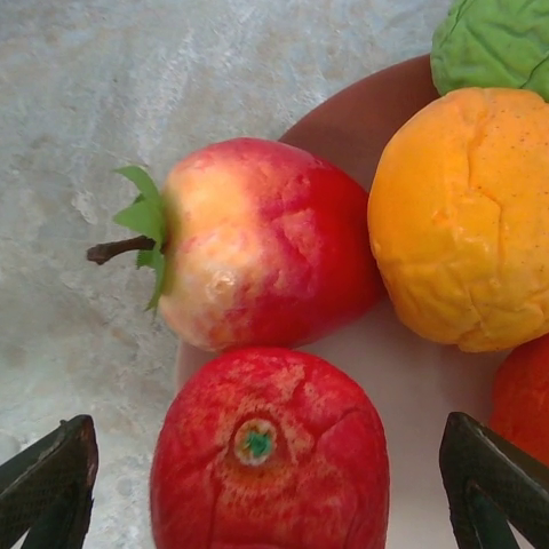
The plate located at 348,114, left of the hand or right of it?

Right, judging by the image.

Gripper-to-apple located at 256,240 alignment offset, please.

0.3 cm to the left and 3.5 cm up.

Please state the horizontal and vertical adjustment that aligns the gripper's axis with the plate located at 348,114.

The gripper should go 2.9 cm to the right and 5.4 cm up.

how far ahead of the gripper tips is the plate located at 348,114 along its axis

Around 10.4 cm forward.

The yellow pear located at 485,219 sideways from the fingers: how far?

Looks like 4.5 cm to the right.

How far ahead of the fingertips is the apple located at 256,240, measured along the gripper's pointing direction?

2.5 cm or so.

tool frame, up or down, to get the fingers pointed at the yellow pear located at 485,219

You'd move up.

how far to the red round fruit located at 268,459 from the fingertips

Approximately 1.1 cm.

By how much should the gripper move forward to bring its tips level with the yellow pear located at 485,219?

1.9 cm or so.

